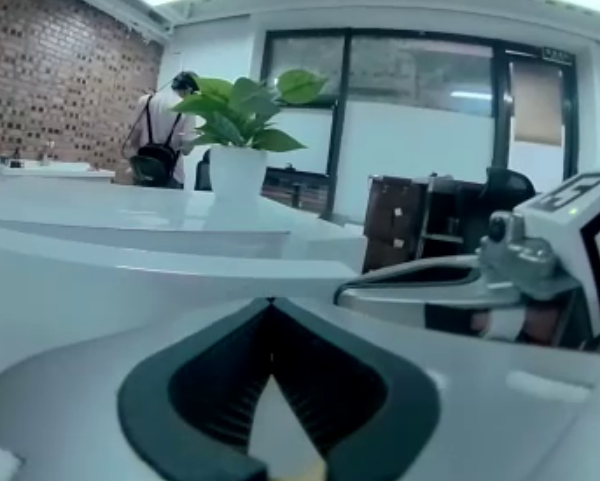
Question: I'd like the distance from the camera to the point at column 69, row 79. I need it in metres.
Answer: 1.643 m

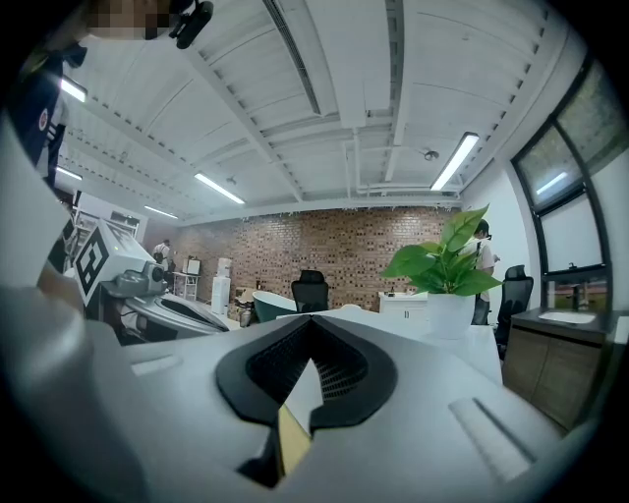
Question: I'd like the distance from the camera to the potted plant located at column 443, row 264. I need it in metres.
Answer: 0.229 m

